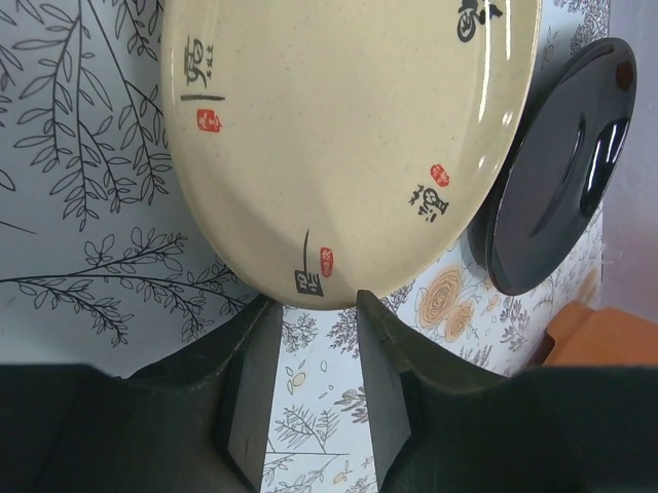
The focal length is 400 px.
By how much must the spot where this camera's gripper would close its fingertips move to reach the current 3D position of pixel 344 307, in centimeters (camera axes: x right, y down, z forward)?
(1.1, 0.4, 0.7)

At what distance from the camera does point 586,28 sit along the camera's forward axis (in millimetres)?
217

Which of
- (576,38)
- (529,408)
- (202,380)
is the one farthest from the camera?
(576,38)

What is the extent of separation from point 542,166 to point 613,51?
65 millimetres

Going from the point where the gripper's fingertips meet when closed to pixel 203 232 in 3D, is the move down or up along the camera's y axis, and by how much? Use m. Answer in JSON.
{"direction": "up", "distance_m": 0.023}

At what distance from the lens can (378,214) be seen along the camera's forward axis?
0.165 metres

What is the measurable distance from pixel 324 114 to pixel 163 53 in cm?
5.8

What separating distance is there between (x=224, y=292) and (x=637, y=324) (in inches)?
16.19

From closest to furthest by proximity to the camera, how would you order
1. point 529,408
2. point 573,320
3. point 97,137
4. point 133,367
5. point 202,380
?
1. point 529,408
2. point 202,380
3. point 97,137
4. point 133,367
5. point 573,320

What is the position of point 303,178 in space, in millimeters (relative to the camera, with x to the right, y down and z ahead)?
(-6, -24, 137)

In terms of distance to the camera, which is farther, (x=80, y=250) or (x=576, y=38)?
(x=576, y=38)

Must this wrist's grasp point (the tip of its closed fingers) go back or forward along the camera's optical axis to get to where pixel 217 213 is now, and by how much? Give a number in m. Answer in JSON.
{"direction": "back", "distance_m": 0.035}

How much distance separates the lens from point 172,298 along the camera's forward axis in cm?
12.5

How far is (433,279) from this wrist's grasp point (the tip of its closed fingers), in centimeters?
9.6

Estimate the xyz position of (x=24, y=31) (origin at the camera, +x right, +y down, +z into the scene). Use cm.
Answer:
(-6.0, -4.4, 8.1)

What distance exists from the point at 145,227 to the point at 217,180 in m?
0.024

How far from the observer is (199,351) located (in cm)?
8.8

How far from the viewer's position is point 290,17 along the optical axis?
0.368 feet

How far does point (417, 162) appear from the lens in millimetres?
169

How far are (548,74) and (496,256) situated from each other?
0.100m

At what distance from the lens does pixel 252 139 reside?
119mm

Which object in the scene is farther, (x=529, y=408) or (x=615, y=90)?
(x=615, y=90)

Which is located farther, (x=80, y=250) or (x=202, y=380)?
(x=80, y=250)

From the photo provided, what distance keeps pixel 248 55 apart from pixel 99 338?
0.090 m

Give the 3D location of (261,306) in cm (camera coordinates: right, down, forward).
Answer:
(-1.8, 1.7, 12.2)

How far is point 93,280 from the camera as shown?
0.108 metres

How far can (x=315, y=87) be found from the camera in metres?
0.128
